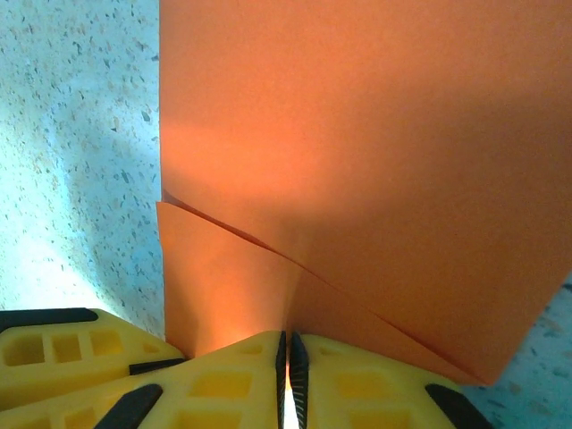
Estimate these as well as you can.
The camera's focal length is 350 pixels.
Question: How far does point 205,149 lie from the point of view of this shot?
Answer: 9.4 cm

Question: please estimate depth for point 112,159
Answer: 12.4 cm

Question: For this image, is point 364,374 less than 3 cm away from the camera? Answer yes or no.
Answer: No

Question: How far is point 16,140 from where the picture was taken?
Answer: 17.4 cm

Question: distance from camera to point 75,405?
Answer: 9.5 cm

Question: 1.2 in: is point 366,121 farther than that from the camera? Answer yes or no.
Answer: Yes

